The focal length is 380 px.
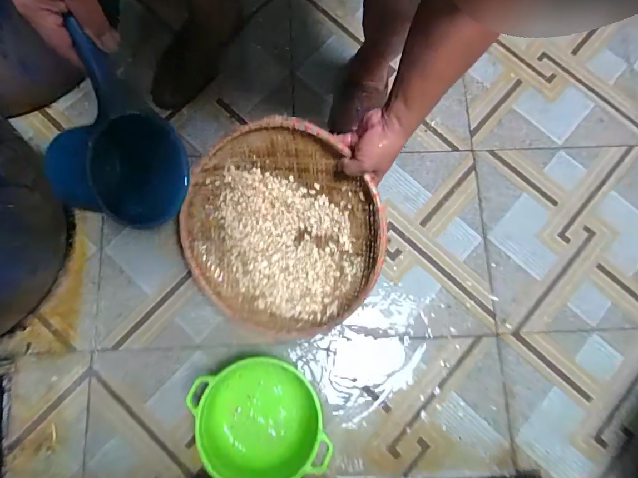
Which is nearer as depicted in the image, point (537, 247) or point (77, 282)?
point (77, 282)

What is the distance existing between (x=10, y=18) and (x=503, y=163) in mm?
979

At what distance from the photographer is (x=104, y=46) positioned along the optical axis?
372 millimetres

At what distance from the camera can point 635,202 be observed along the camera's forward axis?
2.858ft

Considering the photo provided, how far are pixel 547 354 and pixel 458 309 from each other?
0.657 feet

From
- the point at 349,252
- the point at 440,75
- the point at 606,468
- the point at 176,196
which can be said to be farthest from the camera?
the point at 606,468

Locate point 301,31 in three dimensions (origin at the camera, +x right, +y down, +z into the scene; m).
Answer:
(-0.042, -0.493, 0.895)

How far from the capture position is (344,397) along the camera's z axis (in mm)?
741

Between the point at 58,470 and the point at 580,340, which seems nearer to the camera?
the point at 58,470

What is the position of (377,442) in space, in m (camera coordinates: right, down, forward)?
(0.113, 0.394, 0.733)

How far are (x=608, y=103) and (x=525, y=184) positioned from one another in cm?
31.8

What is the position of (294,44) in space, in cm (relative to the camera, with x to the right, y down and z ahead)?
(-5.9, -46.2, 89.3)

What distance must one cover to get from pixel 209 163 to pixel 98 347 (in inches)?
16.63

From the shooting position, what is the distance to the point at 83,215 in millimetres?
750

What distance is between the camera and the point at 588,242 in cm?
83.6

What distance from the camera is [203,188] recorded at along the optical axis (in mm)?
681

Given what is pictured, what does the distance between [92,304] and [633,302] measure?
1113 millimetres

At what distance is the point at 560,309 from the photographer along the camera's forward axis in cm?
81.5

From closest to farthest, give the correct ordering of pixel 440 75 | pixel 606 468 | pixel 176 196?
pixel 440 75 → pixel 176 196 → pixel 606 468

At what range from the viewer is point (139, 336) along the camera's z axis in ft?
2.400

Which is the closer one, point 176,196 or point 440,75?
point 440,75

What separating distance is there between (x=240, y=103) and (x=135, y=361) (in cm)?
59.7

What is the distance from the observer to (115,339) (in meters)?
0.725
